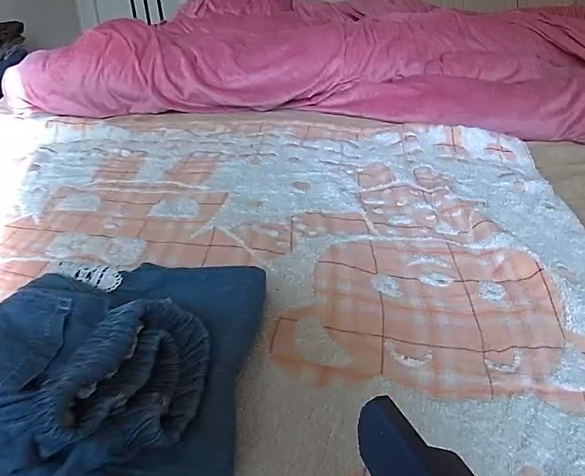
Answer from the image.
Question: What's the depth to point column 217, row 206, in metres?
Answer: 0.493 m

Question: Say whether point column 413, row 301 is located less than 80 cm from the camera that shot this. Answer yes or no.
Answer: yes

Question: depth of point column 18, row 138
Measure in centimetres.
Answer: 70.8 cm

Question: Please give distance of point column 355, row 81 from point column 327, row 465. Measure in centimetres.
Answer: 67.9 cm

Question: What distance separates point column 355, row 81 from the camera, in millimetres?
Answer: 785 mm

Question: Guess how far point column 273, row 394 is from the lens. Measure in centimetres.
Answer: 28.2 cm

